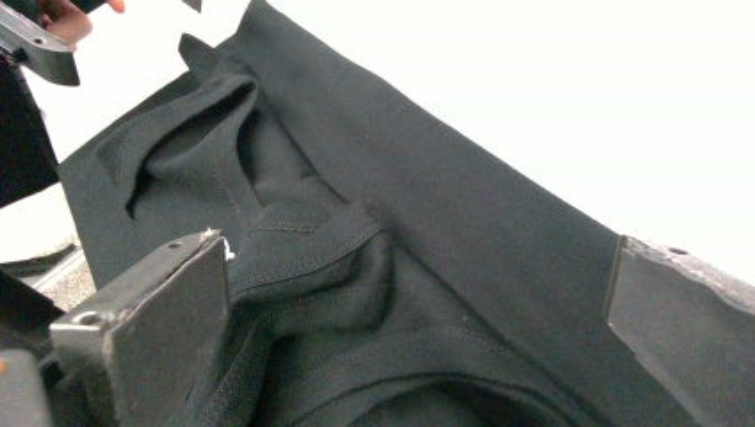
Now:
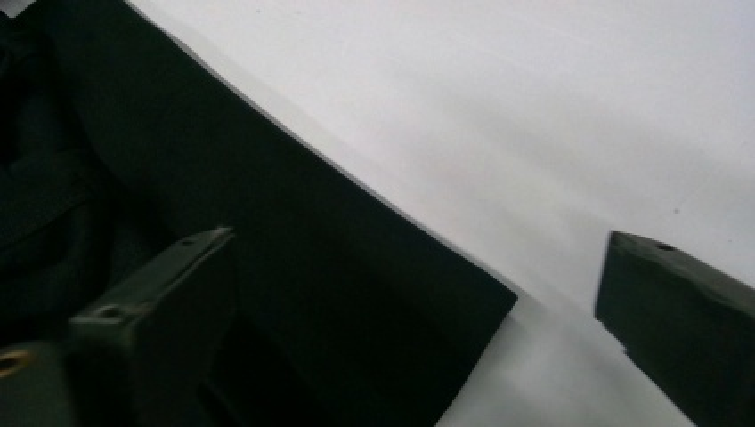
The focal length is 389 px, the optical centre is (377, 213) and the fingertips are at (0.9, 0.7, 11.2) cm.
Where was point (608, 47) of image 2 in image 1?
out of view
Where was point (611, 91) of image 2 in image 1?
out of view
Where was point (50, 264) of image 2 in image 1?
[351, 285]
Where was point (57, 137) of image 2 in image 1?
[299, 165]
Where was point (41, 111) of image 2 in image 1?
[280, 139]
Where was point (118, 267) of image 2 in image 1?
[405, 293]
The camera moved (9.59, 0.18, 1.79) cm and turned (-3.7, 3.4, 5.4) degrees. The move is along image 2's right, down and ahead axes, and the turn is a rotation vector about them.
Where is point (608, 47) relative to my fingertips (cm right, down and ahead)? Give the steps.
Same point in image 1: out of view, so can't triangulate
Depth ≈ 14.4 cm
Right of the camera ≈ 8.7 cm
Down from the camera ≈ -6.2 cm
Offset = (right, down, depth) - fingertips = (8.7, -6.2, 14.4) - (0.9, 0.7, 11.2) = (7.8, -6.9, 3.2) cm
Between the fingers? no
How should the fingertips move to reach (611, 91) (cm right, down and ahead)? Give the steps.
Same point in image 1: out of view, so can't triangulate
Depth ≈ 13.6 cm
Right of the camera = (x - centre x) * depth / focal length = (611 - 377) * 13.6 / 389 = 8.2 cm
Down from the camera = (y - centre y) * depth / focal length = (91 - 213) * 13.6 / 389 = -4.3 cm
Offset = (right, down, depth) - fingertips = (8.2, -4.3, 13.6) - (0.9, 0.7, 11.2) = (7.3, -5.0, 2.4) cm
Between the fingers? no
